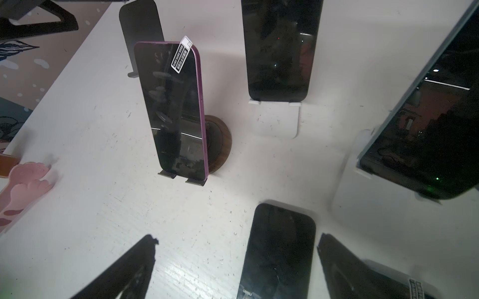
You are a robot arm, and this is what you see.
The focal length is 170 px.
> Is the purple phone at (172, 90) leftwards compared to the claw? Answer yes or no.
Yes.
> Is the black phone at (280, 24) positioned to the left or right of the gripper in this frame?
Right.
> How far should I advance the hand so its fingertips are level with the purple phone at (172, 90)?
11.4 centimeters.
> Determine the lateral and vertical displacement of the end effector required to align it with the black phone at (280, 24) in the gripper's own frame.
3.8 centimeters right / 11.5 centimeters up.
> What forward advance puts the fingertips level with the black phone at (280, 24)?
12.9 centimeters.
